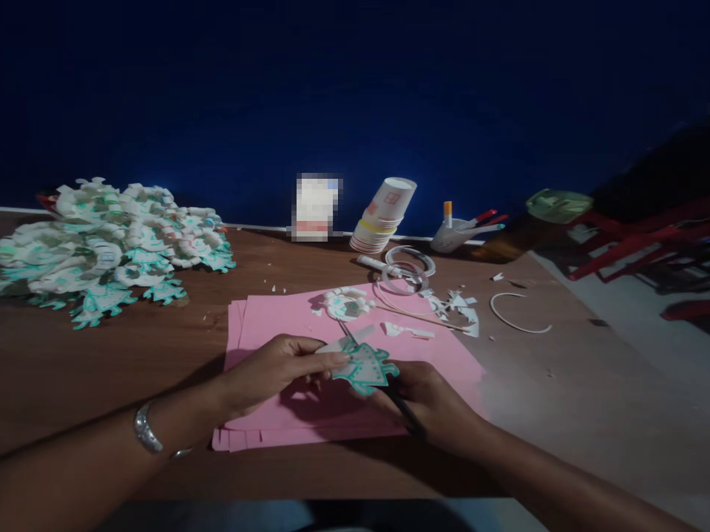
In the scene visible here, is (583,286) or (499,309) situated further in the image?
(583,286)

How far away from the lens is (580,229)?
8.038ft

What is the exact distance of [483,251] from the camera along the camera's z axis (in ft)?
1.89

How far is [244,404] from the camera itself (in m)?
0.19

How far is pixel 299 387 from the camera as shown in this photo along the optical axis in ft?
0.87

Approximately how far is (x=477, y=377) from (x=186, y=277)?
45.8 centimetres

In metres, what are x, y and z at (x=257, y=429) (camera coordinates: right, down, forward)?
(-0.099, 0.223, 0.223)

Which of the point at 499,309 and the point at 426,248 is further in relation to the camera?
the point at 426,248

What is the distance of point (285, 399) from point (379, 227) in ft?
1.20

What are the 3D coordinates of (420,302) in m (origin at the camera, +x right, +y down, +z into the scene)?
(0.104, 0.080, 0.426)

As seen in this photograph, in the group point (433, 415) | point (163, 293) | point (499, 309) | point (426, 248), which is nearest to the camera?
point (433, 415)

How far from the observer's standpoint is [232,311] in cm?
31.5

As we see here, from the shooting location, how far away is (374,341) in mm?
343

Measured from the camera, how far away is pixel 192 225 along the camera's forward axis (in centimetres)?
36.5

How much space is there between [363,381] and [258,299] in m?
0.21

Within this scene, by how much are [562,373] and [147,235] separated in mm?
640

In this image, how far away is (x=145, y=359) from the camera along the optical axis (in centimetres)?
23.7

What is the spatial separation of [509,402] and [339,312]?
23.6 cm

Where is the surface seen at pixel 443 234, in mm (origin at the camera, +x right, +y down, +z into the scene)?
(171, -84, 528)

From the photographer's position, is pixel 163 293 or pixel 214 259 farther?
pixel 214 259

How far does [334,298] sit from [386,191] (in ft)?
0.79

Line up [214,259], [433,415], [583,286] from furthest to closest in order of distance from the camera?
[583,286] > [214,259] > [433,415]

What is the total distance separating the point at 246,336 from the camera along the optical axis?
294 millimetres
